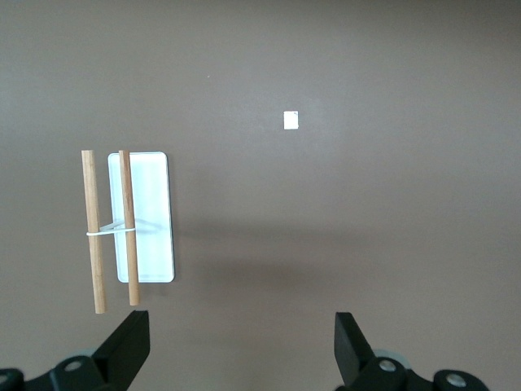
The lateral correction needed for the small white square seen at (292, 120) is to the right.
The axial distance from the jaws to the small white square seen at (292, 120) is 394 mm.
For the arm to point straight at the small white square seen at (292, 120), its up/down shift in the gripper's own frame is 162 mm up.
